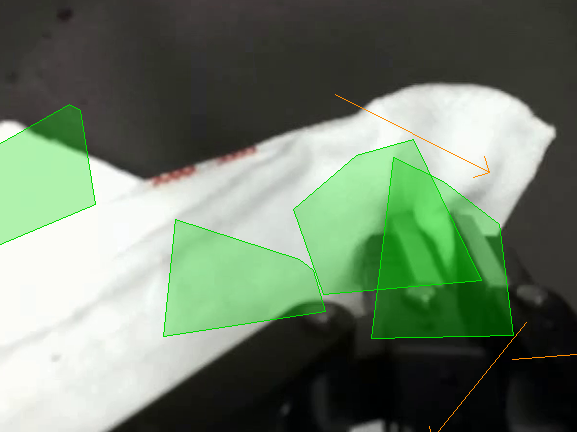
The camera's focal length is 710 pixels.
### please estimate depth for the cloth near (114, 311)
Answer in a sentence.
The distance between the lens and the cloth near (114, 311) is 161 mm.

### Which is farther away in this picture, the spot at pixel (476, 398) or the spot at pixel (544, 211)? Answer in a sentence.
Comparing the spot at pixel (476, 398) with the spot at pixel (544, 211), the object at greater depth is the spot at pixel (544, 211).

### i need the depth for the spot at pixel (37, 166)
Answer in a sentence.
The spot at pixel (37, 166) is at a depth of 160 mm.

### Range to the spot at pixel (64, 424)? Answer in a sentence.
Looking through the camera, the spot at pixel (64, 424) is about 162 mm away.

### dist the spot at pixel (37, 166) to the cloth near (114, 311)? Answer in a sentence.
A string stretched from the spot at pixel (37, 166) to the cloth near (114, 311) would measure 37 mm.

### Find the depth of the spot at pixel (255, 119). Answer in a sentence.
The camera is separated from the spot at pixel (255, 119) by 166 mm.

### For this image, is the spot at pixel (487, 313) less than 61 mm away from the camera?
no

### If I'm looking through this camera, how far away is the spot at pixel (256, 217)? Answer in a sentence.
The range from the camera to the spot at pixel (256, 217) is 163 mm.

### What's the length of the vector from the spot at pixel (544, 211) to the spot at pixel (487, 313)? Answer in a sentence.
A straight line from the spot at pixel (544, 211) to the spot at pixel (487, 313) would be 62 mm long.

